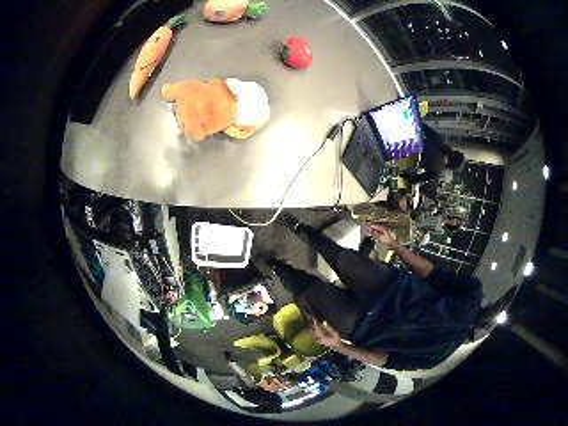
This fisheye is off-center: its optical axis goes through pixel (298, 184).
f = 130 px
**What is the true 3D distance from the lit screen seen at (x=394, y=128) to point (x=240, y=107)?**
61.4 centimeters

**What is the true 3D distance from the white crate seen at (x=222, y=244) to the plush animal seen at (x=213, y=107)?**
91.5 centimeters

**What is the true 3D distance from point (x=398, y=137) to point (x=352, y=242)?**
118.9 centimeters

**What is the true 3D distance from point (x=299, y=212) to point (x=361, y=263)?**
76.1 centimeters

**What is the true 3D distance from point (x=329, y=217) to point (x=387, y=91)?**
138.5 centimeters

**Checking: how far is the white crate seen at (x=222, y=244) from my camera right now?**
76.3 centimeters

**Please identify which of the lit screen seen at (x=394, y=128) and the plush animal seen at (x=213, y=107) is nearest the camera.**
The plush animal

